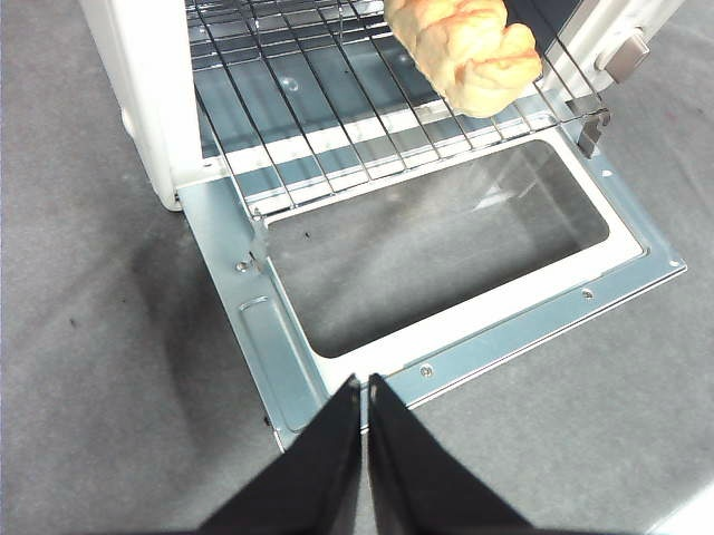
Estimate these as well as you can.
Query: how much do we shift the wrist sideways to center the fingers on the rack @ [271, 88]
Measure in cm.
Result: 6 cm to the left.
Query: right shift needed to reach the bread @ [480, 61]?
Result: Yes
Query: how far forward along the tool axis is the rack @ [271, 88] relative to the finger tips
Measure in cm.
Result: 26 cm more.
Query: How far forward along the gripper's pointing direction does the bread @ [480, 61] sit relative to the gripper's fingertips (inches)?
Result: 8 in ahead.
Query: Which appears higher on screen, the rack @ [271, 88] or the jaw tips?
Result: The rack @ [271, 88] is higher in the picture.
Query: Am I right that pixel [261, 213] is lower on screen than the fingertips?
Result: No.
